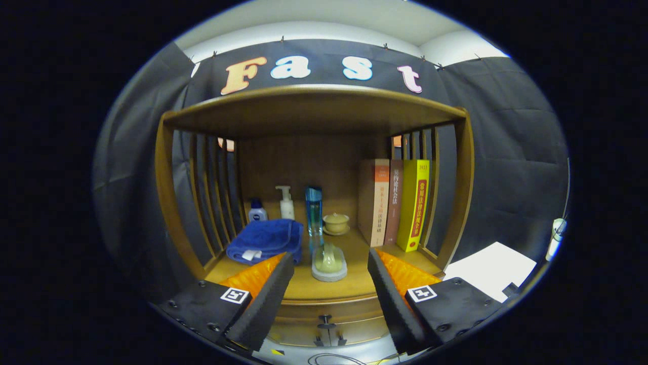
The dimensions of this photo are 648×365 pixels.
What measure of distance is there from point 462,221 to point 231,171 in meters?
0.643

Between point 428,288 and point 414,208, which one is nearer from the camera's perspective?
point 428,288

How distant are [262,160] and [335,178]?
0.258 metres

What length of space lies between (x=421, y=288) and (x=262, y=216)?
527mm

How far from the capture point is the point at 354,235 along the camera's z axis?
1.696ft

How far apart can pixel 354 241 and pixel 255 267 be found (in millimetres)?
409

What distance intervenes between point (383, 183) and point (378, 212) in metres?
0.088

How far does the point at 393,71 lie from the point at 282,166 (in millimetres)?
1055

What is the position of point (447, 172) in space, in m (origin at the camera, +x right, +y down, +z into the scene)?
(0.718, -0.118, 0.810)

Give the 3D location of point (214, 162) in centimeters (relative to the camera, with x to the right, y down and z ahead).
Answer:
(-30.8, -8.1, 36.4)

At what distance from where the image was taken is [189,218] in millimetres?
730

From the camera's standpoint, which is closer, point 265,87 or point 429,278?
point 429,278

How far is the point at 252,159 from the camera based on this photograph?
0.521 m

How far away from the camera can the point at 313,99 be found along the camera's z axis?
0.723 feet

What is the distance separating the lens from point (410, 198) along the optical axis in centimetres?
37.7

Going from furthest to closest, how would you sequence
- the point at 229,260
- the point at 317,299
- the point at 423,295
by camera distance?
the point at 229,260
the point at 317,299
the point at 423,295

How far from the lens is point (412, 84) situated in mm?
818

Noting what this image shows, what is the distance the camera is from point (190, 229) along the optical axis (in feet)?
2.441

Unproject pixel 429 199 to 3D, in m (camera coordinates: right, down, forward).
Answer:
(0.243, 0.028, 0.348)

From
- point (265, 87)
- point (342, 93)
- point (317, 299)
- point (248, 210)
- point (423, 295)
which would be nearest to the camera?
point (423, 295)

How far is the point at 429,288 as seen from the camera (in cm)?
6.2

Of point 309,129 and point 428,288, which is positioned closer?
point 428,288

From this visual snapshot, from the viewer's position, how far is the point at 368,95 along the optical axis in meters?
0.205
